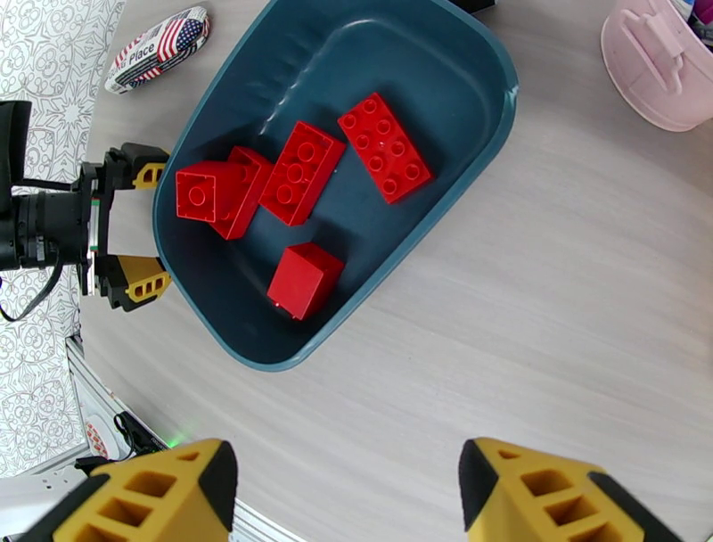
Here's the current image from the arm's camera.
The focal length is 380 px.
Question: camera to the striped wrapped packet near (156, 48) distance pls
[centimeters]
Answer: Around 25.9 cm.

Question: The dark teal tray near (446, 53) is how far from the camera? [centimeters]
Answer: Around 19.6 cm.

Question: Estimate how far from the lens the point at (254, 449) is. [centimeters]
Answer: Around 34.0 cm.

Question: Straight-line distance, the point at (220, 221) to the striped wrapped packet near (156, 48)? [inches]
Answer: Around 7.5 in.

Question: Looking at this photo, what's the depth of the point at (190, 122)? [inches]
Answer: Around 8.5 in.

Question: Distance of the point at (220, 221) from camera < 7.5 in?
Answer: Nope.

